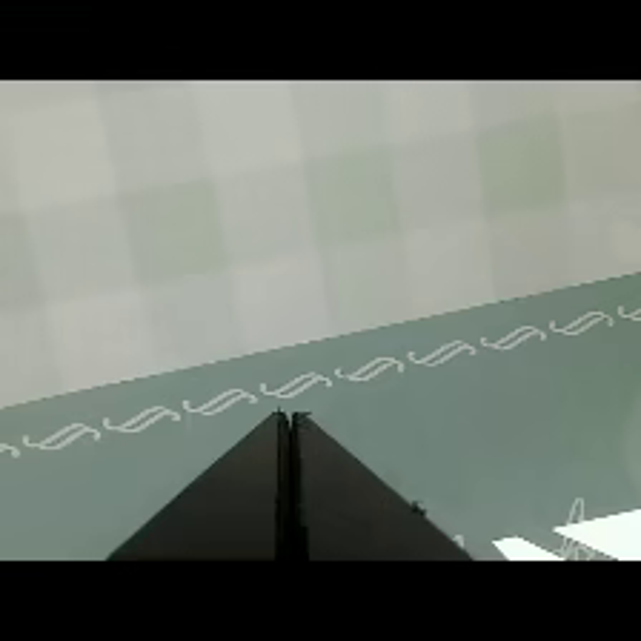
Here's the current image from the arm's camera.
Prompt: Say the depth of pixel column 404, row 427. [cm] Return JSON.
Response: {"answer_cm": 32.7}

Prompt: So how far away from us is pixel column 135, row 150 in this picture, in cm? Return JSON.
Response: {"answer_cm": 28.6}

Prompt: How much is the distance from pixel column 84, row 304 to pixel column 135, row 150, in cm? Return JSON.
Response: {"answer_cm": 6.9}

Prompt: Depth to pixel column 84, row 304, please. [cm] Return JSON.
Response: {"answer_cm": 29.4}

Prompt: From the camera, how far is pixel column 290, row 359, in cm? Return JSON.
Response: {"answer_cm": 31.2}

